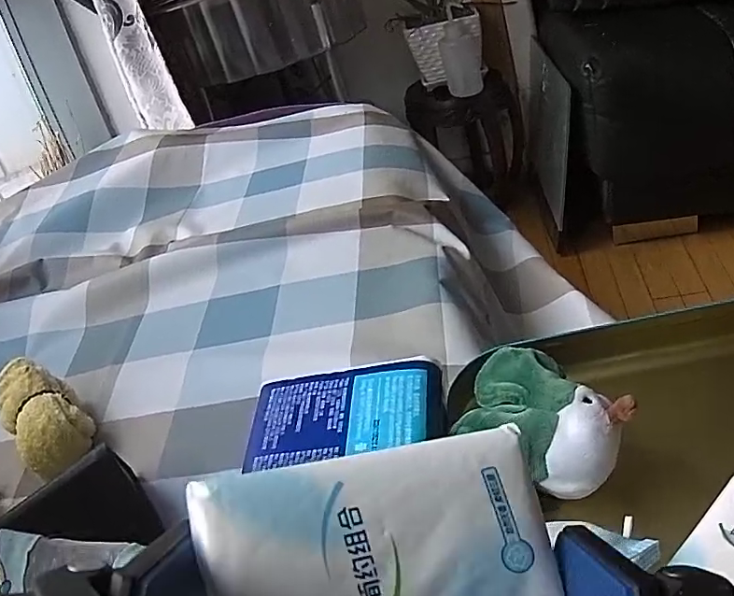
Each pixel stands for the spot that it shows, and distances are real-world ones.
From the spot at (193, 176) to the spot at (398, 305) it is 37.7 cm.
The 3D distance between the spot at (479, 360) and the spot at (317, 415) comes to 9.1 cm.
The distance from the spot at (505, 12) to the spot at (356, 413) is 107.1 cm.
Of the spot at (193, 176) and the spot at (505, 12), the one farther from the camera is the spot at (505, 12).
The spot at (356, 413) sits 31.9 cm from the camera.
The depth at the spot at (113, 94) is 138.4 cm.
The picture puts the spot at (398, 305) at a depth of 47.7 cm.
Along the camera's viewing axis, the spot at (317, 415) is 32.6 cm out.
